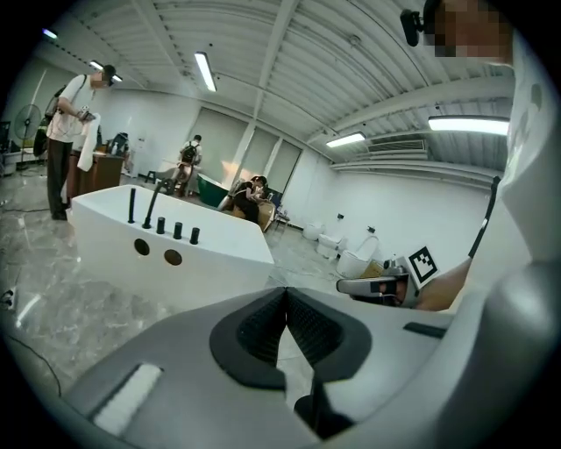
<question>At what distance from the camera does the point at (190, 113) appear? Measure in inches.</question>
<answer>104.6 inches</answer>
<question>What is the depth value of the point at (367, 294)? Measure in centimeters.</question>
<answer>19.4 centimeters</answer>
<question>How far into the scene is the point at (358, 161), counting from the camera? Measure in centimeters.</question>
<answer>310.8 centimeters</answer>
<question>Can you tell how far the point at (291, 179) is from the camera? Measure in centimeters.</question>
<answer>413.9 centimeters</answer>
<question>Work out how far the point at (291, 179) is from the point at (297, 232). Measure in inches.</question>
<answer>69.0 inches</answer>
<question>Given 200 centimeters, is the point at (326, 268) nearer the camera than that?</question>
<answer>Nope</answer>
